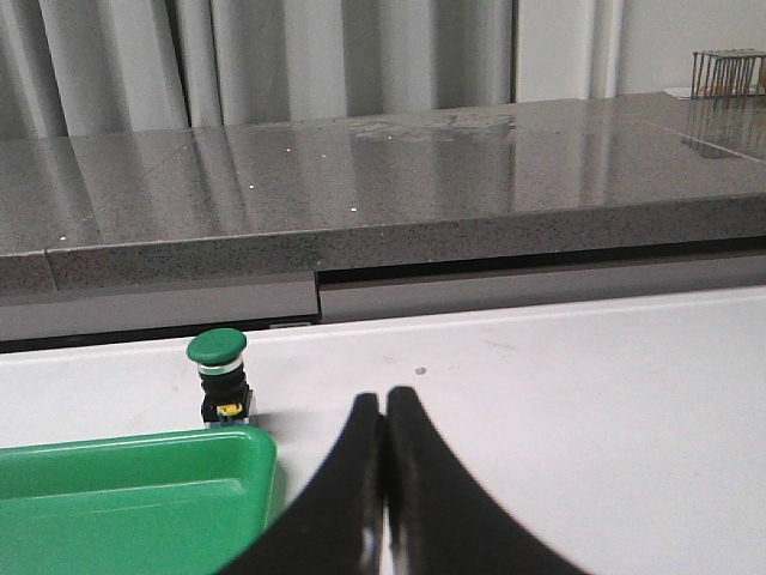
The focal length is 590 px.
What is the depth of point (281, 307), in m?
0.56
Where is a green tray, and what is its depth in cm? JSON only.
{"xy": [165, 502], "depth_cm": 36.7}
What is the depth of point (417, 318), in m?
0.56
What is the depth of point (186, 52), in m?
1.06
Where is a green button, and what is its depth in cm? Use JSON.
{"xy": [219, 346], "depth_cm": 38.3}
